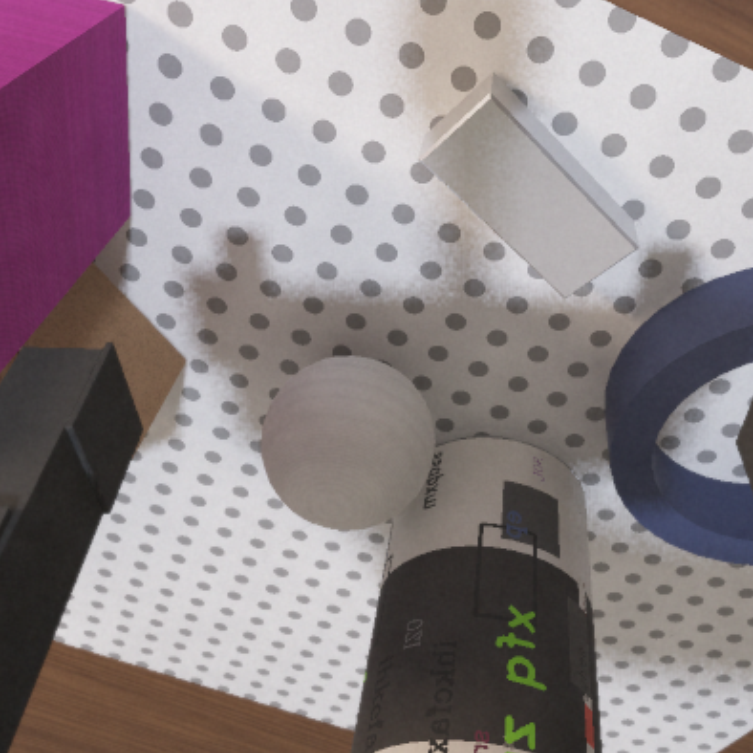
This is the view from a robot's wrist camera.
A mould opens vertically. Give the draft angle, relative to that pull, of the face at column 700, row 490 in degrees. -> 0
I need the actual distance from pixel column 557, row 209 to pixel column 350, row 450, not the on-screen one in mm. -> 83
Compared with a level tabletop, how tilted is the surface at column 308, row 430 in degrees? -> 52
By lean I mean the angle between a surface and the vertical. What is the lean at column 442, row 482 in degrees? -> 0
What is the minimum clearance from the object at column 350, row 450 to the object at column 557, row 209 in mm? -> 51
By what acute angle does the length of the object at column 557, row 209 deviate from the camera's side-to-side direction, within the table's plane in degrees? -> 42
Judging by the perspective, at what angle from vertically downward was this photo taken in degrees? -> 42
